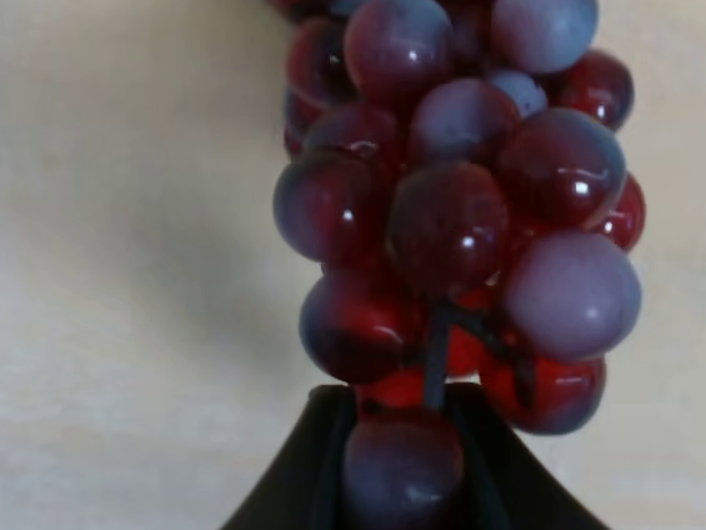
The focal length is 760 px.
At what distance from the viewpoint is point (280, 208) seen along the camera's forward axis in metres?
0.119

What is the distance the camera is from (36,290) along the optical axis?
0.250 meters

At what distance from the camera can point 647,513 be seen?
9.72 inches

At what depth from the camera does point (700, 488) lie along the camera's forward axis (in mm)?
244

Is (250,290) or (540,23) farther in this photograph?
(250,290)

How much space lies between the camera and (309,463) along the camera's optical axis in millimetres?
92

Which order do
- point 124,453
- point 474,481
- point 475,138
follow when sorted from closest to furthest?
point 474,481 → point 475,138 → point 124,453

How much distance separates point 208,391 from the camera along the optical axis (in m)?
0.252

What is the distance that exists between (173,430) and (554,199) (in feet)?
0.603

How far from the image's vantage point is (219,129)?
23.7cm

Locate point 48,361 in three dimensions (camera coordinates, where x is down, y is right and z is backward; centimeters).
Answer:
(3.2, -9.9, -25.4)

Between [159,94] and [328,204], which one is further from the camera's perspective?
[159,94]

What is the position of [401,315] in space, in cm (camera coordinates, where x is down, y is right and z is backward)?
(0.7, 0.7, -11.2)

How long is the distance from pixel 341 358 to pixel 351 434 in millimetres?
17

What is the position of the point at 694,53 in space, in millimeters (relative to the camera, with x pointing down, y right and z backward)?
(-62, 100, -223)

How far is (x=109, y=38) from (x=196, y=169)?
0.046 metres

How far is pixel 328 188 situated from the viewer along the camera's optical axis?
0.372 feet

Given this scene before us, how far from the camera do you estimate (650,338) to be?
238 millimetres

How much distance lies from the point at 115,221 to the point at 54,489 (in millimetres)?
94

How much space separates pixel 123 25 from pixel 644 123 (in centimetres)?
15.9

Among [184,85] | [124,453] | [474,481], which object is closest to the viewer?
[474,481]

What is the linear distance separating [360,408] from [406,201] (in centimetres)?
3.0

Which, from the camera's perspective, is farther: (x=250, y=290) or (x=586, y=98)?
(x=250, y=290)
